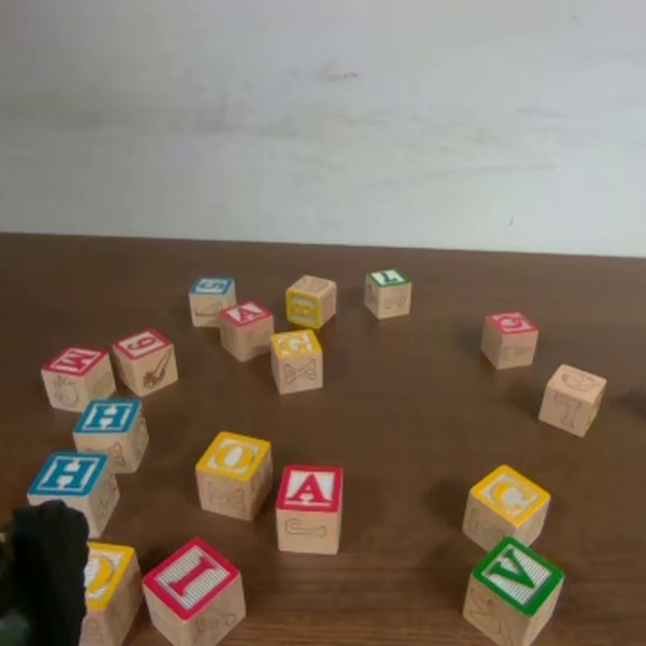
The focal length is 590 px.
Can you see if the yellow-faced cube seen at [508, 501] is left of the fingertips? nope
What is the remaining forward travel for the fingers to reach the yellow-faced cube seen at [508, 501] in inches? roughly 5.8 inches
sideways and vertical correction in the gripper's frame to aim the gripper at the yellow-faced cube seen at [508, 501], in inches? 2.7 inches right, then 5.2 inches down
